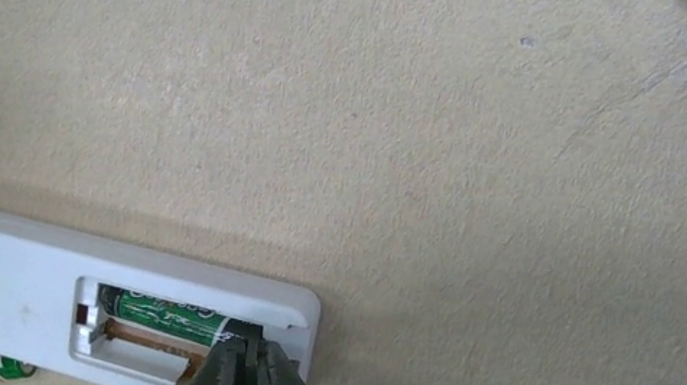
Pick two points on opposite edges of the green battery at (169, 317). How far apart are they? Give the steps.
Actual size ≈ 3.8 cm
Opposite edges: (98, 298), (235, 335)
Size in the image = √((235 - 98)² + (335 - 298)²) = 142 px
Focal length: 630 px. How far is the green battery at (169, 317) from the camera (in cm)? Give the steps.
Distance from the camera = focal length × actual size / size in the image = 630 × 3.8 / 142 = 16.9 cm
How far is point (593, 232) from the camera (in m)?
0.146
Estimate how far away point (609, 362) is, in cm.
15.1
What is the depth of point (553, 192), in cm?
14.7
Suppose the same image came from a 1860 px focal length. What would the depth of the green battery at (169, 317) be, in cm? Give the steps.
Distance from the camera = focal length × actual size / size in the image = 1860 × 3.8 / 142 = 49.8 cm
